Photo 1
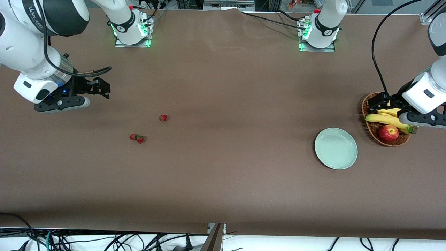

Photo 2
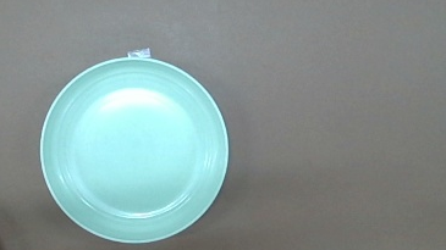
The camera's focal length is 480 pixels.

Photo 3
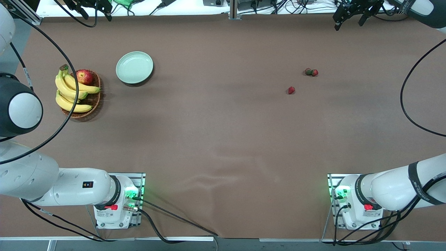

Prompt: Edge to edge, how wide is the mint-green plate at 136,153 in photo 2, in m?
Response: 0.197 m

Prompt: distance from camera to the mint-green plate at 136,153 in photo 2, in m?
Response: 0.517 m

